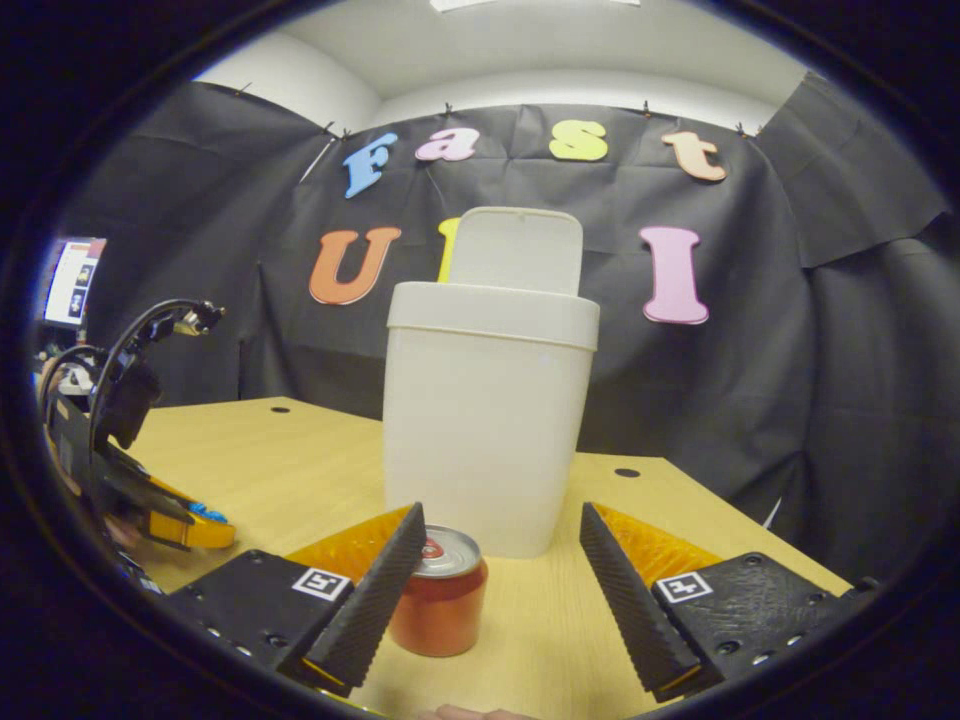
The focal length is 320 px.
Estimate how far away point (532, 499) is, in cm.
28.2
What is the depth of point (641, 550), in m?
0.10
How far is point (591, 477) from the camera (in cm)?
58.5
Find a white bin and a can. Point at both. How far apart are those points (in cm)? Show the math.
White bin: at (490, 351), depth ≈ 26.8 cm
Can: at (428, 598), depth ≈ 11.9 cm
Difference across the image ≈ 15.2 cm
Depth difference = 26.8 − 11.9 = 14.9 cm
Total distance = √(difference across the image² + depth difference²) = √(15.2² + 14.9²) = 21.3 cm
